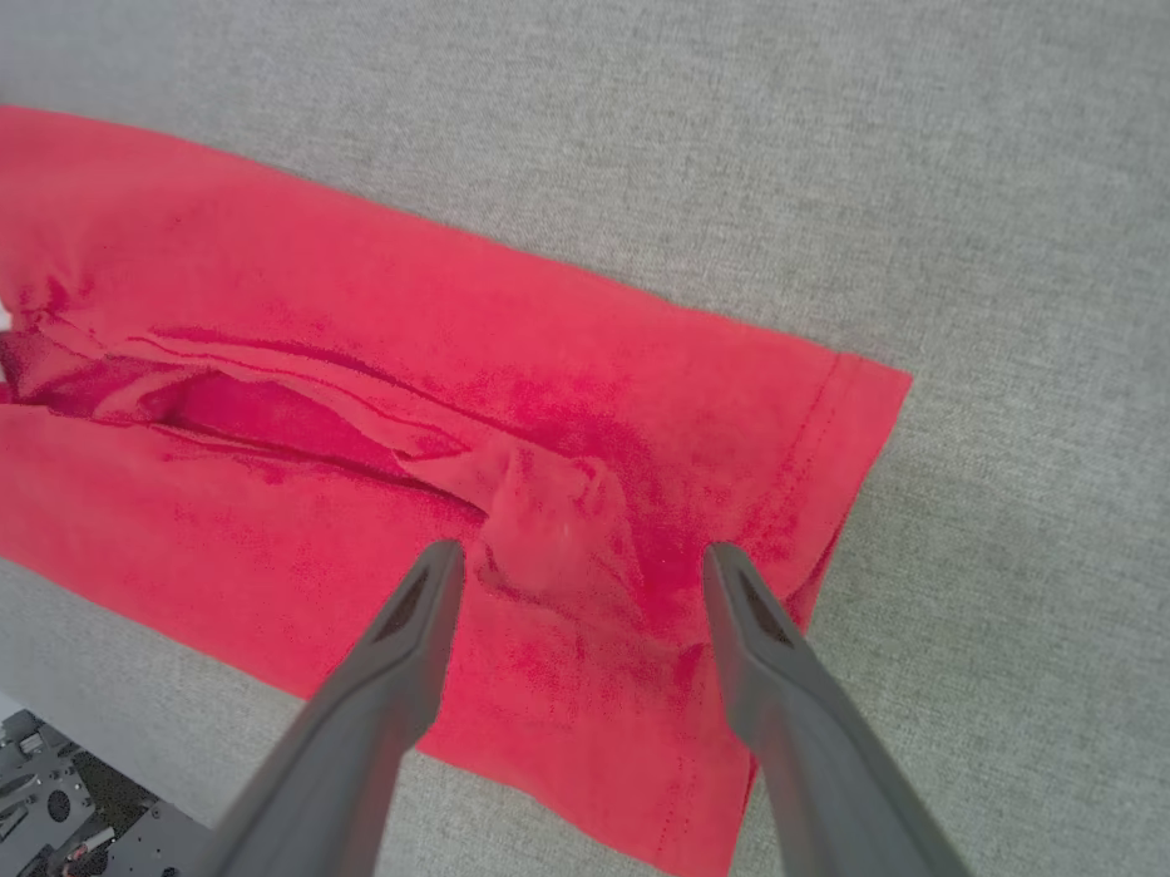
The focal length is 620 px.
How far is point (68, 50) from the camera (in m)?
0.246
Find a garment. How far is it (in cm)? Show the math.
Location: (205, 378)
Edge pixels: (209, 652), (376, 204)
Size in the image = √((376 − 209)² + (652 − 204)²) = 478 px
Physical size ≈ 14.9 cm
Distance = focal length × physical size / size in the image = 620 × 14.9 / 478 = 19.3 cm
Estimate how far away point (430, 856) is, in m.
0.188
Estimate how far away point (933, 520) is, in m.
0.149
